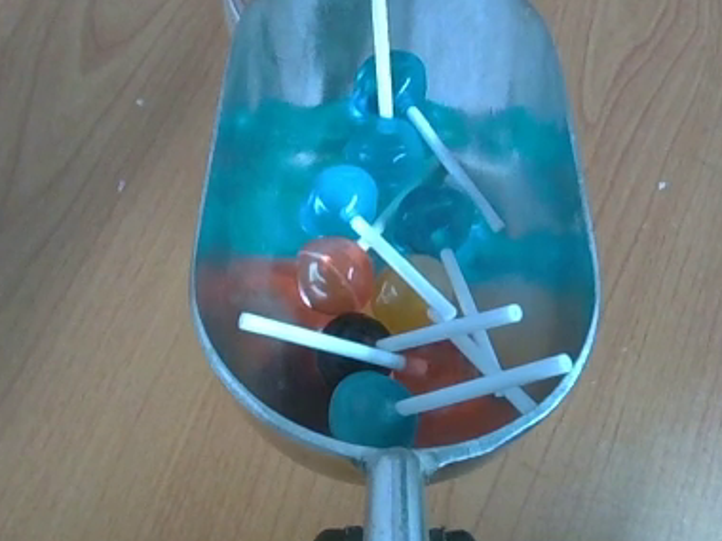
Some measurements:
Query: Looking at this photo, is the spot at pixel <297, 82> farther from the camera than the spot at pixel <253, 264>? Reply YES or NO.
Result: YES
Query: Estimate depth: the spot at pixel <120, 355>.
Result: 10.3 inches
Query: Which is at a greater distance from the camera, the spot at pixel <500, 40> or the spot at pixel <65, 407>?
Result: the spot at pixel <65, 407>
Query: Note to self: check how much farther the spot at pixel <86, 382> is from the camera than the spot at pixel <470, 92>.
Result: 4.2 inches
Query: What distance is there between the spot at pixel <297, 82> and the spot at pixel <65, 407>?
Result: 6.4 inches
